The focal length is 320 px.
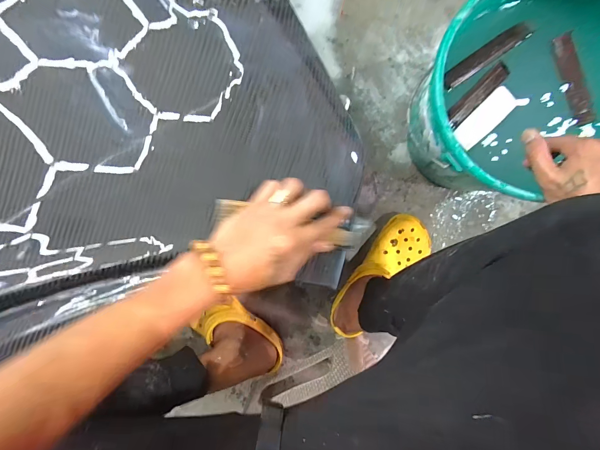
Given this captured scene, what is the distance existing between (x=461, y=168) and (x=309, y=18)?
0.448m

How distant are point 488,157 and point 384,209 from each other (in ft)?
0.673

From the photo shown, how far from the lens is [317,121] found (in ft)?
1.191

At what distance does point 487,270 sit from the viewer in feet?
0.863

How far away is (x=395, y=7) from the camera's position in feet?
2.003

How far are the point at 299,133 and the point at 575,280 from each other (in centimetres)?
28.1

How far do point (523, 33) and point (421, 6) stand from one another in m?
0.268

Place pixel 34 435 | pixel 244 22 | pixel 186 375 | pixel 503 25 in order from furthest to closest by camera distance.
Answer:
pixel 186 375
pixel 503 25
pixel 244 22
pixel 34 435

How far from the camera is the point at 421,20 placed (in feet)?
2.033

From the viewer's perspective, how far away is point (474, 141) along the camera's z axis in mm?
424

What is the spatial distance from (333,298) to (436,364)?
38.9 cm

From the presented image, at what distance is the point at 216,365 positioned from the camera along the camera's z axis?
53.0 cm

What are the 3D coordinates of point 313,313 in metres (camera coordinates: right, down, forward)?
(0.029, 0.186, 0.667)

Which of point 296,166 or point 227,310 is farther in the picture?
point 227,310

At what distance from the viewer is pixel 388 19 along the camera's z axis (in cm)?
61.7

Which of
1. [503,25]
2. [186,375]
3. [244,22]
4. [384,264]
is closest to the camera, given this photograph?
[244,22]

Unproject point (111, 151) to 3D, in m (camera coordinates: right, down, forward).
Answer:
(-0.213, -0.083, 0.358)

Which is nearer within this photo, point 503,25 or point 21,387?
point 21,387

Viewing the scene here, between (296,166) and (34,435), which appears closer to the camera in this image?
(34,435)

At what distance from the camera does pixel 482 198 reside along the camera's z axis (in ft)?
2.027

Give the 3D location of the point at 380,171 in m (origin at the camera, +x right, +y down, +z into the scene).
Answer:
(0.161, -0.107, 0.636)

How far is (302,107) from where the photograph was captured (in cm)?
36.0

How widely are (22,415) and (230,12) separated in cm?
40.3
